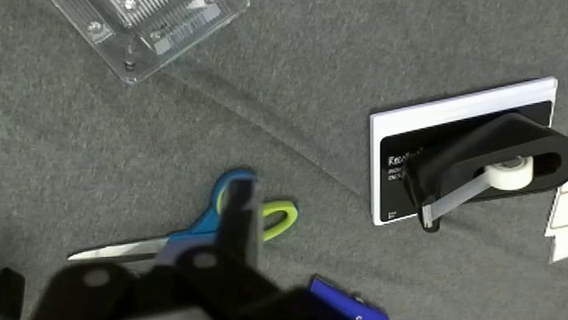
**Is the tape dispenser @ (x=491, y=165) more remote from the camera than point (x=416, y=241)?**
nope

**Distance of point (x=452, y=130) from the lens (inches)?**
22.5 inches

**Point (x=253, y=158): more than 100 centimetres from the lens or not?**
nope

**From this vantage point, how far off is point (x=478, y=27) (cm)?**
53.5 centimetres

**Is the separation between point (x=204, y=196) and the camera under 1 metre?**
yep

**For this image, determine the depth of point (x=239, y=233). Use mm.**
128 millimetres

